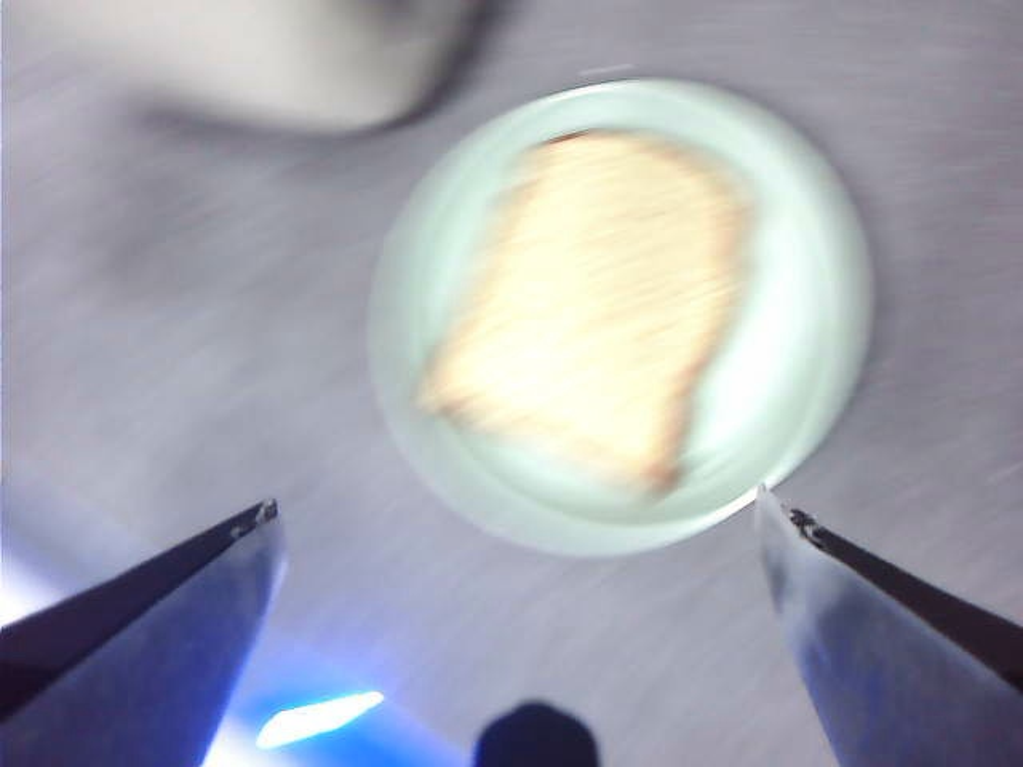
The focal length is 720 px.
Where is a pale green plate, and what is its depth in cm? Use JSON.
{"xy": [776, 387], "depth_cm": 29.1}
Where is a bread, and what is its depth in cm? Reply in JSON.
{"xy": [595, 315], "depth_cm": 30.4}
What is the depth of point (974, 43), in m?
0.282
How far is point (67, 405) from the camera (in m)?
0.446
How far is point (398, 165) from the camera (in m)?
0.374
